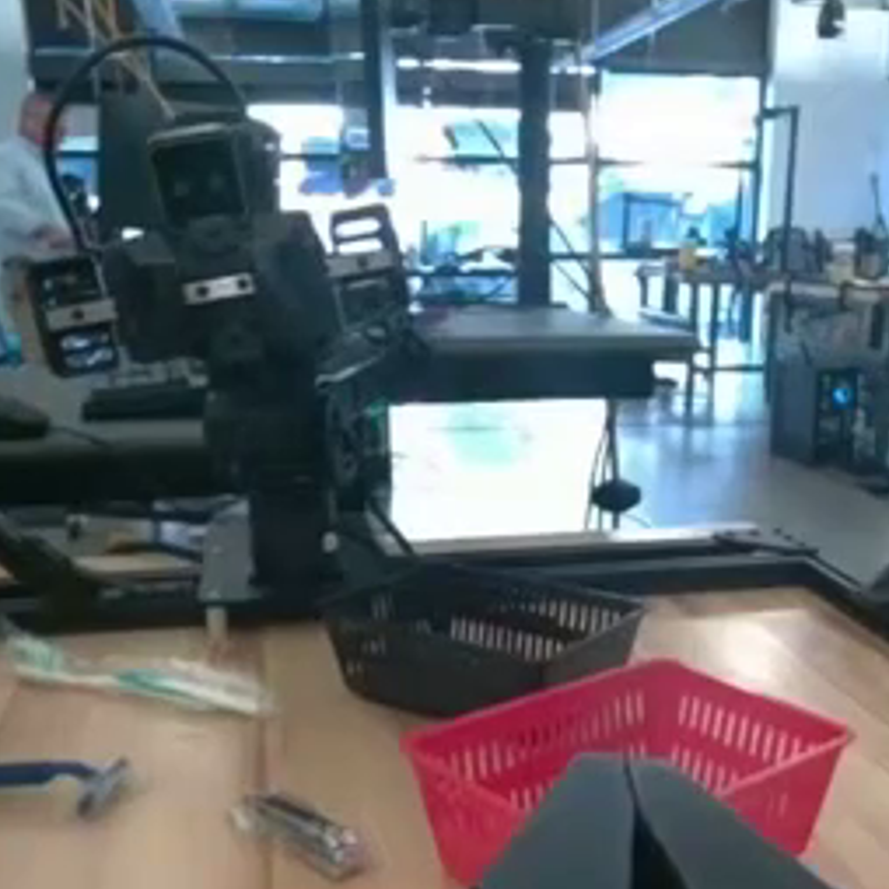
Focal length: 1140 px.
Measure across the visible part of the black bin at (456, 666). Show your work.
Actual size ≈ 15.1 cm
Edge pixels: (340, 670), (598, 592)
Size in pixels = √((598 - 340)² + (670 - 592)²) = 270 px
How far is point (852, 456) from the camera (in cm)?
481.9
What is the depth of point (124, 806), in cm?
50.6
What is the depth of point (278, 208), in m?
0.632
